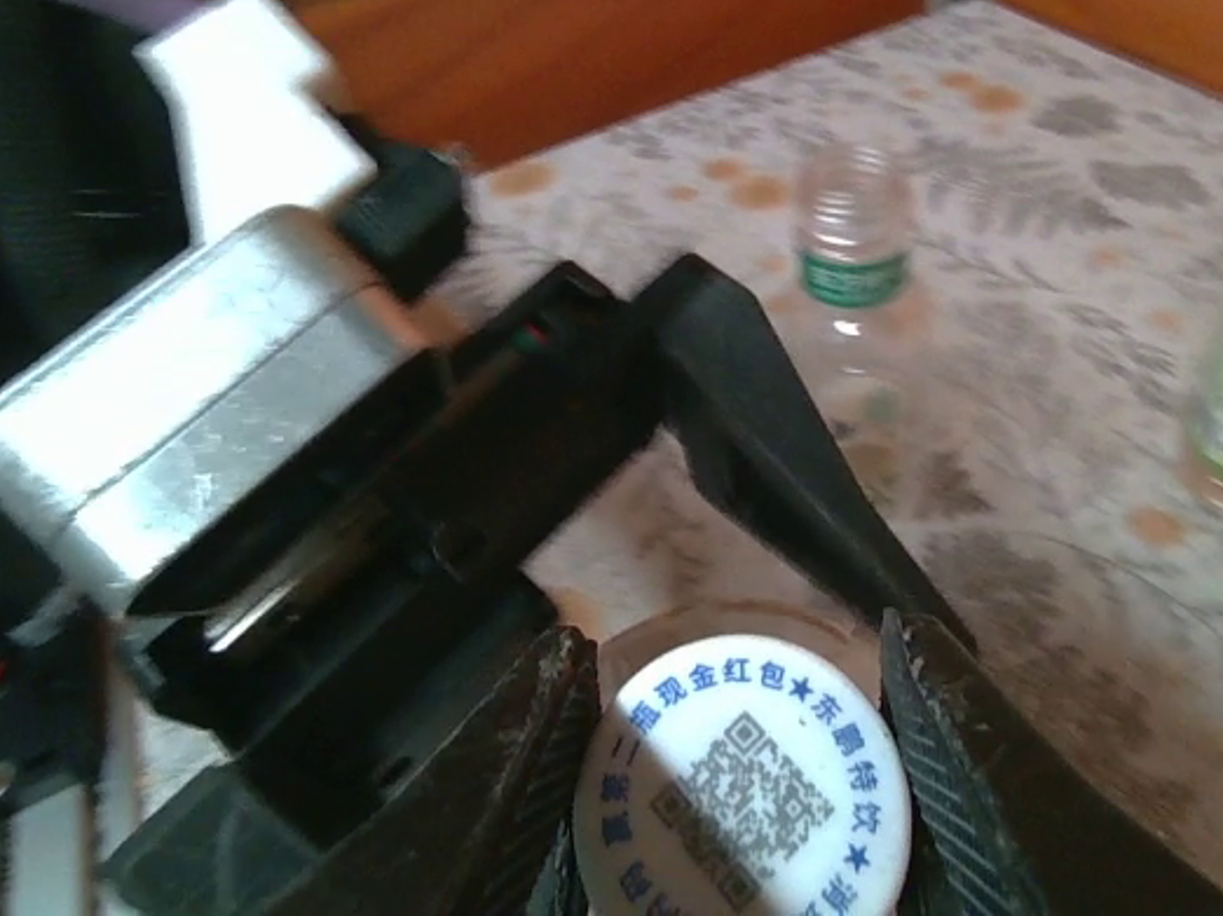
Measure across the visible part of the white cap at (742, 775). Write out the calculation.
Actual size ~ 2.8 cm
Opposite edges: (582, 775), (903, 775)
Size in the image = 903 - 582 = 321 px
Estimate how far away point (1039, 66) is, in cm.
68.3
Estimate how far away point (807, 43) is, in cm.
81.2
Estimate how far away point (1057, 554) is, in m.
0.372
